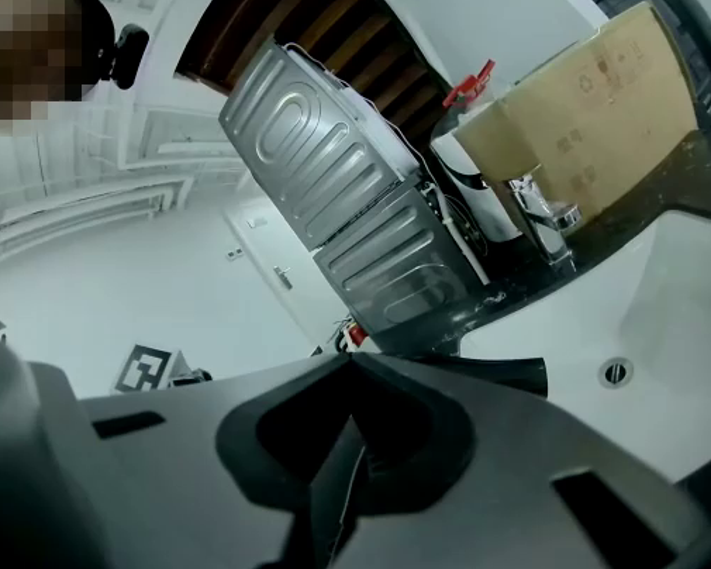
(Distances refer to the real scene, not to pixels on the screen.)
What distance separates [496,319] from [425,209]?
41.7 centimetres

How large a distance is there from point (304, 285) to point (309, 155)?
7.536 ft

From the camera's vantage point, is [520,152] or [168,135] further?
[168,135]

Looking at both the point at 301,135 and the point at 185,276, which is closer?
the point at 301,135

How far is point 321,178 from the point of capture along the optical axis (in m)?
0.697

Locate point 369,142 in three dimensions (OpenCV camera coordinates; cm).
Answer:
(4.6, -44.7, 58.2)

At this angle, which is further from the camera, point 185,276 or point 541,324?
point 185,276

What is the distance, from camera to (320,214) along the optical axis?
769 millimetres

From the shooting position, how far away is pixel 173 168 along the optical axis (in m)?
1.500

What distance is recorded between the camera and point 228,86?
1.027 metres

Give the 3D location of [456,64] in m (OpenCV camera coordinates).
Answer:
(0.812, -1.666, 1.023)

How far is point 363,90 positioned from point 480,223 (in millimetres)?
1467

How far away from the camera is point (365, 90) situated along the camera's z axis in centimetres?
138.1

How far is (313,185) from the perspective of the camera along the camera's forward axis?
2.365ft

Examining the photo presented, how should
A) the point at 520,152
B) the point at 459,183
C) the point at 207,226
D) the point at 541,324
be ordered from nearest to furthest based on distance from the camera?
the point at 541,324
the point at 520,152
the point at 459,183
the point at 207,226

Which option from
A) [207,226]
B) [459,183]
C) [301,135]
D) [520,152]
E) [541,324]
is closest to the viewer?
[541,324]

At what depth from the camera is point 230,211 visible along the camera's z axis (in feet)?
7.809

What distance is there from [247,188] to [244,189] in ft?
0.179

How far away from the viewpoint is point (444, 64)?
118.1 centimetres

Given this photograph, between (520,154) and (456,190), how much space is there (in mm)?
1187

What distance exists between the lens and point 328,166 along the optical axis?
26.26 inches

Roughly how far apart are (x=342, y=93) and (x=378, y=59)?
1246mm

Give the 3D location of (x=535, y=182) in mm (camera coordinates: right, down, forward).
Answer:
(289, -150, 252)
